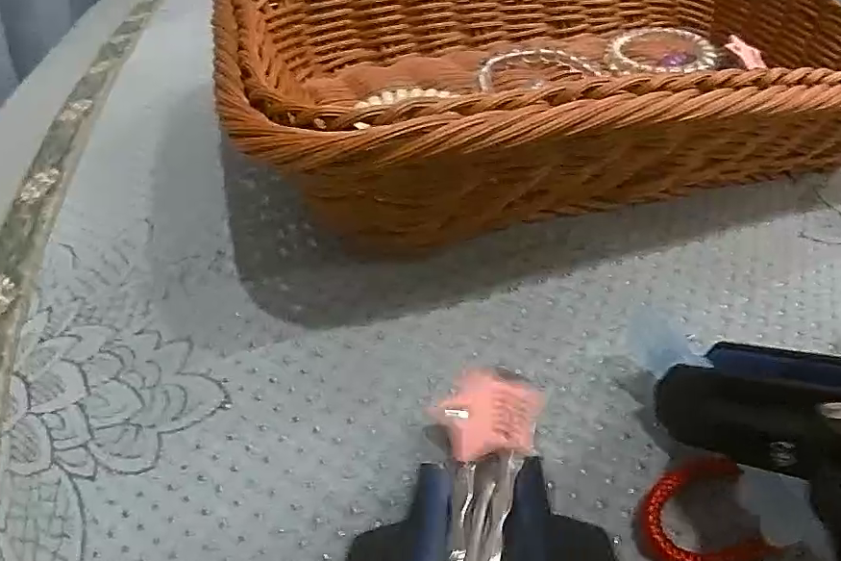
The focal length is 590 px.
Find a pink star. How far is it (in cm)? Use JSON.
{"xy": [491, 413], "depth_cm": 13.4}
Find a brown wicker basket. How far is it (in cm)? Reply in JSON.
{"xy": [652, 122], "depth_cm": 13.3}
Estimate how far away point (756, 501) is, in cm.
12.1
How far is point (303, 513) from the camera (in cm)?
12.4
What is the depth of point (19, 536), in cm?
11.2
